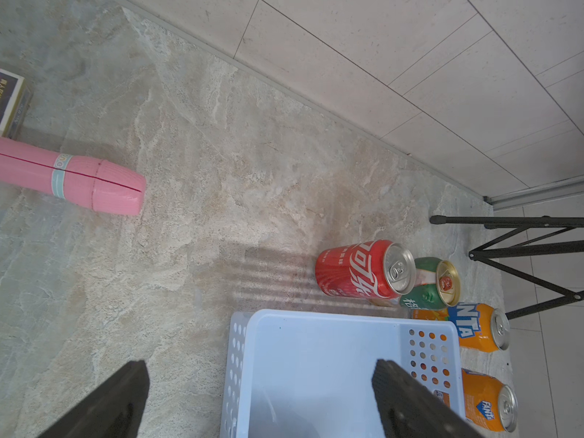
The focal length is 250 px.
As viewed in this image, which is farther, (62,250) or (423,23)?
(423,23)

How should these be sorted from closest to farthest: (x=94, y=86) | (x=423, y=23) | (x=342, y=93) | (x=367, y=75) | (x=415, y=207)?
(x=94, y=86)
(x=423, y=23)
(x=367, y=75)
(x=342, y=93)
(x=415, y=207)

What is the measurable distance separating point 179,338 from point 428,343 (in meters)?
0.357

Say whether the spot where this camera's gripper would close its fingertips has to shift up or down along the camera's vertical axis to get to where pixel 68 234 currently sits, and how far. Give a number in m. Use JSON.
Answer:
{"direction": "up", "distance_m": 0.042}

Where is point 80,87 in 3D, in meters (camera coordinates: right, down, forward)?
(-0.219, -0.128, 0.232)

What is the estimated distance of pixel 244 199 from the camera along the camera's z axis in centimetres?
31.2

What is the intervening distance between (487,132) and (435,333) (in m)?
0.363

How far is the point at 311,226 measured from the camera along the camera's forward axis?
0.366m

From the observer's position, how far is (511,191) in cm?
70.5

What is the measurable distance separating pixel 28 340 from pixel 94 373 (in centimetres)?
5.9

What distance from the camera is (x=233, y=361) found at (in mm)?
241

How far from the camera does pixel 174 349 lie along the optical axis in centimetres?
23.4

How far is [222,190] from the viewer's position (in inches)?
11.70

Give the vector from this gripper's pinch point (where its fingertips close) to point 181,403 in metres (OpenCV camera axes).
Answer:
(-0.100, 0.120, 0.135)

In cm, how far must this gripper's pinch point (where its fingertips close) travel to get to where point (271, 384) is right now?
22.9

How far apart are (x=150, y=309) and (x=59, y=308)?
0.074 meters

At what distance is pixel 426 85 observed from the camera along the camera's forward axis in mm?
417

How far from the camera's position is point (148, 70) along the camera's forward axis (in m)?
0.275

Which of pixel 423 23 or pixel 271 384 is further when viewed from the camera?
pixel 423 23

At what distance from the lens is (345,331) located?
36.1 centimetres

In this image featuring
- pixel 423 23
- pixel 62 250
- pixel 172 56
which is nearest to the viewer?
pixel 62 250

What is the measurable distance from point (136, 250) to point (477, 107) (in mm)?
552

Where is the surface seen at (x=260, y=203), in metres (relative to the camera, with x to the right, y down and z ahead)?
(-0.045, -0.018, 0.324)

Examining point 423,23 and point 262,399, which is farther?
point 423,23

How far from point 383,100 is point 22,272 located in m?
0.515

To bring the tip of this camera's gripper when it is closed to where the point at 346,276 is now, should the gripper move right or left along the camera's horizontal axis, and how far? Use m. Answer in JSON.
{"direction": "right", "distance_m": 0.075}

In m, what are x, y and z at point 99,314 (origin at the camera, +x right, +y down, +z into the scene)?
(-0.180, 0.084, 0.204)
